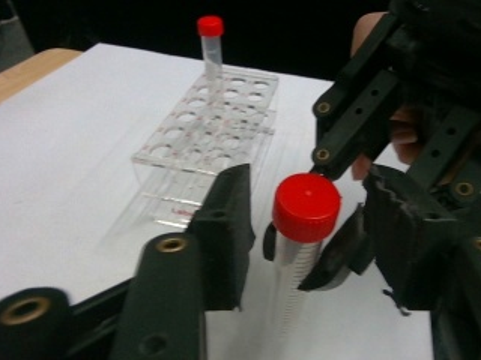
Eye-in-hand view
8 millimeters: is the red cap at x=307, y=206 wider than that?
yep
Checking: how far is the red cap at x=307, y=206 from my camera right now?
~98 millimeters
